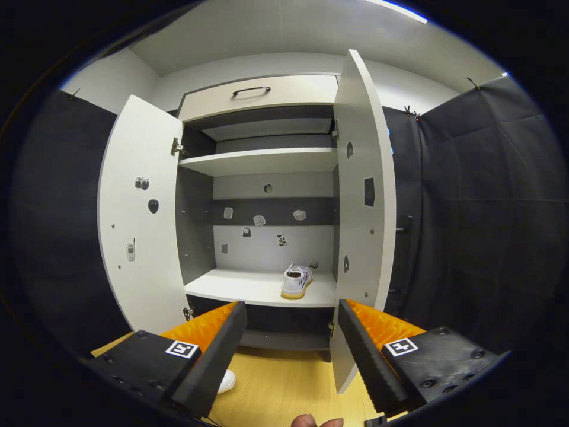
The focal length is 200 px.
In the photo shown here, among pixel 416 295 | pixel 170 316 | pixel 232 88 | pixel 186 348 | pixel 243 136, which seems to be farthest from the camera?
pixel 416 295

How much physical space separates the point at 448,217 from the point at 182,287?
1.237 m

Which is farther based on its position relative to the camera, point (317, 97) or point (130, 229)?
point (317, 97)

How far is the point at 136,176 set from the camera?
12.80 inches

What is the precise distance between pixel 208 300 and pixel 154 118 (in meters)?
0.735

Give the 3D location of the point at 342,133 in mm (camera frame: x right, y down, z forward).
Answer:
(126, -198, 367)

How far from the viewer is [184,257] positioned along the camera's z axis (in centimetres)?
54.4

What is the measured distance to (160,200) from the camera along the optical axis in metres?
0.423

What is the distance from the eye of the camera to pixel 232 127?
60.6cm

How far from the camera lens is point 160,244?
0.417m

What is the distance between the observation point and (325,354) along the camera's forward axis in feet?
1.642

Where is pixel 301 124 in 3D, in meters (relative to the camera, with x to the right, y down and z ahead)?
(0.057, -0.355, 0.596)

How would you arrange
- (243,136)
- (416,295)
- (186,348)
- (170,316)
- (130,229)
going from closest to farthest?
(186,348) < (130,229) < (170,316) < (243,136) < (416,295)

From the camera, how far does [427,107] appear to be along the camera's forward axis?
36.14 inches

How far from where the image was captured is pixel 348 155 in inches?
13.48

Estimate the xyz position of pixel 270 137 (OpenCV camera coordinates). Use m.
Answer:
(-0.060, -0.359, 0.736)

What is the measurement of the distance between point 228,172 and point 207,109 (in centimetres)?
29.2

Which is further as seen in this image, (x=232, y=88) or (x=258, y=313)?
(x=258, y=313)

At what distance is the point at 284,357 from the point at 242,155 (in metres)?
0.777

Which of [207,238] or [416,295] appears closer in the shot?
[207,238]

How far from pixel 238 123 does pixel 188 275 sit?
1.975ft

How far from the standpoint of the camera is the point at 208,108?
46.6cm

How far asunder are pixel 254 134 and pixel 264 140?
0.181 feet
